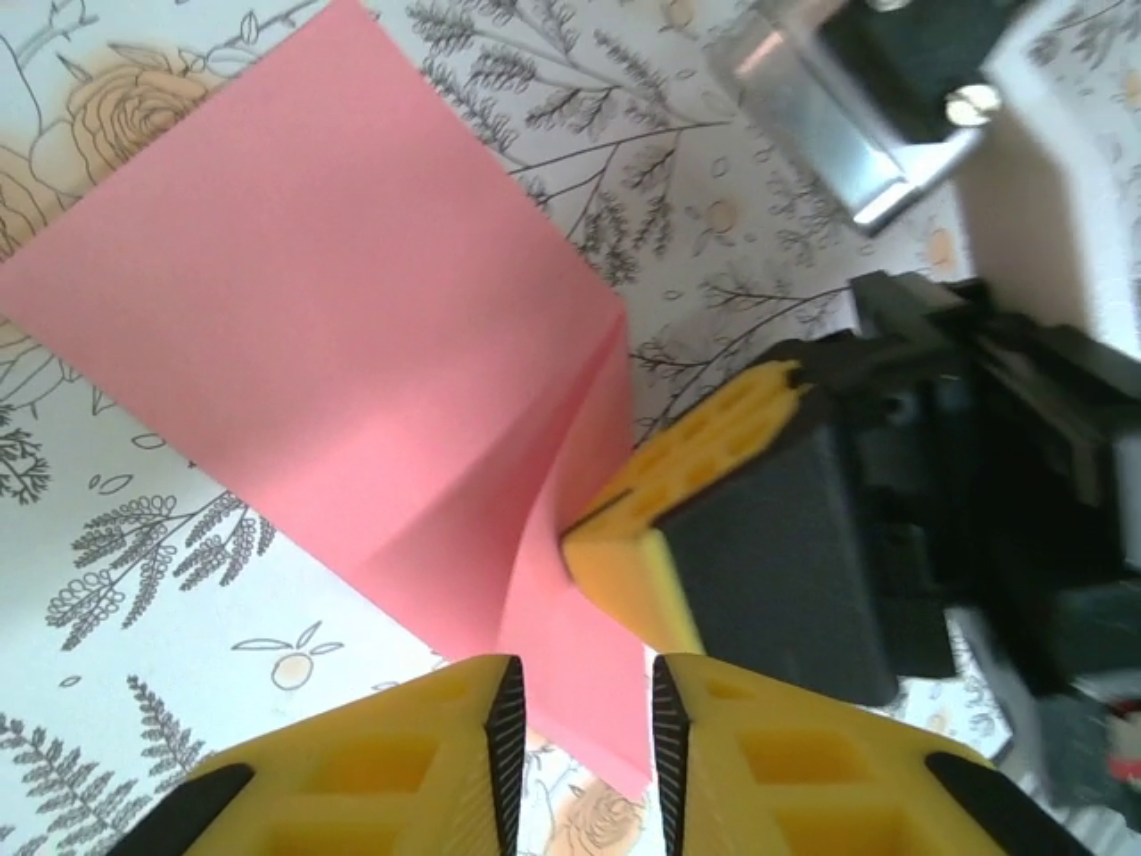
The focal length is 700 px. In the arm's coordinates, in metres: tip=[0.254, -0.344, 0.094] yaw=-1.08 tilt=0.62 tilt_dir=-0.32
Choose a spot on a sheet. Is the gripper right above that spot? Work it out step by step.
Sheet: pixel (341, 339)
Where the gripper would land: (430, 561)
Gap right in the image ≈ -0.019 m
Gap up in the image ≈ 0.052 m
Image right, in the arm's axes = (cos(yaw), sin(yaw)) = (cos(-1.08), sin(-1.08)) = (0.471, -0.882)
Image up, in the arm's axes = (-sin(yaw), cos(yaw)) = (0.882, 0.471)
Move = gap right × image right + gap up × image up = -0.019 × (0.471, -0.882) + 0.052 × (0.882, 0.471) = (0.037, 0.041) m
New position = tip + move = (0.254, -0.344) + (0.037, 0.041) = (0.291, -0.303) m
Length of the move = √(0.037² + 0.041²) = 0.055 m
Lined up (within 0.02 m)? 0.055 ≥ 0.02, so no
